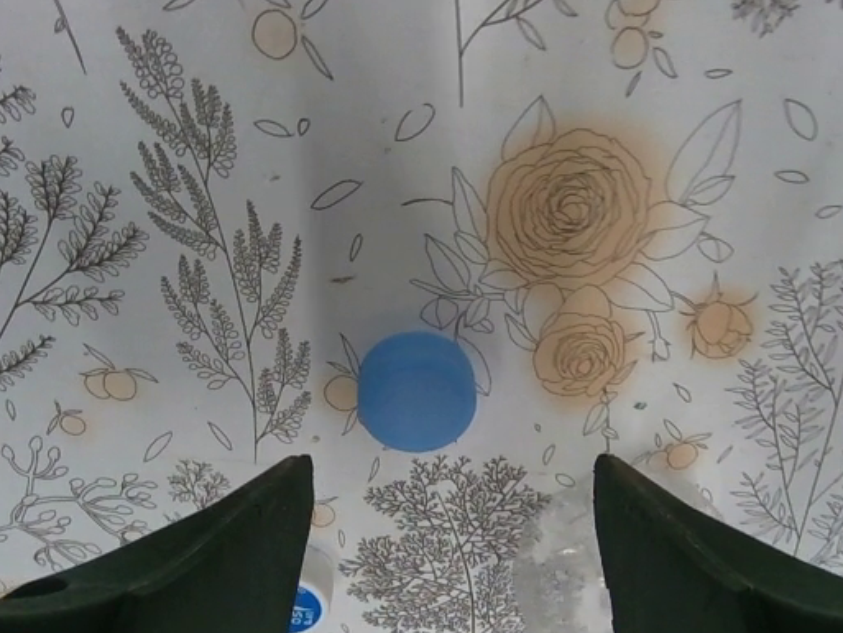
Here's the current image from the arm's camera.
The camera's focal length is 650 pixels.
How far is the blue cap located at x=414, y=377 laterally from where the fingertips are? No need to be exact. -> 1 centimeter to the left.
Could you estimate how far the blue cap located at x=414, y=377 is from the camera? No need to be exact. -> 17 centimeters.
